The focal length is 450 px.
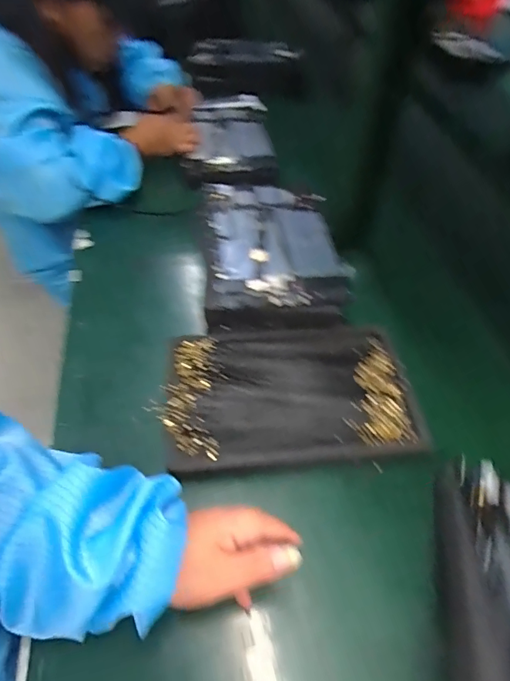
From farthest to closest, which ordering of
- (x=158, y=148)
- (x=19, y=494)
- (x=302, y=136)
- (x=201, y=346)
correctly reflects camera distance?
(x=158, y=148), (x=302, y=136), (x=201, y=346), (x=19, y=494)

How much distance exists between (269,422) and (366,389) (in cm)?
10.5

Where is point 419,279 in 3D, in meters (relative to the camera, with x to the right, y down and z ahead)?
(0.254, -0.095, 0.688)

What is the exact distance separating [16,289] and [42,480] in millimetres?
1410

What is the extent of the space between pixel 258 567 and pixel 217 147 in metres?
0.633

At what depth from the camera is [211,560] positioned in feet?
1.005

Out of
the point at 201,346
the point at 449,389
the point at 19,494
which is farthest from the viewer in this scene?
the point at 449,389

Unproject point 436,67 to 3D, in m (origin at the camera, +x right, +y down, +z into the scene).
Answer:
(0.439, -0.658, 1.079)

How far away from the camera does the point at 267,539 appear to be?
32.1 centimetres

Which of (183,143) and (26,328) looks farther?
(26,328)

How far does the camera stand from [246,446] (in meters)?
0.416

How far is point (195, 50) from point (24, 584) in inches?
41.28

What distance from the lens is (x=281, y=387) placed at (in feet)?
1.490

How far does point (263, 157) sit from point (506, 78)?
891 mm

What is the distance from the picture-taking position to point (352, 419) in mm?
434

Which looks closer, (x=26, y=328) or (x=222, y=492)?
(x=222, y=492)

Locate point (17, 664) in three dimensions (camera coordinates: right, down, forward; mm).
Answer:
(-169, 230, 317)

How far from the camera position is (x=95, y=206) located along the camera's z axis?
2.134 ft

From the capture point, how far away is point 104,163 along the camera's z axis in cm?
65.5

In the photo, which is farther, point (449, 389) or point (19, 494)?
point (449, 389)

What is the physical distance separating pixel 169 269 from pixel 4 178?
28.7 centimetres

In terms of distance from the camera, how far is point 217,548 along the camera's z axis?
310mm

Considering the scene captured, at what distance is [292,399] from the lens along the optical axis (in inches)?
17.71
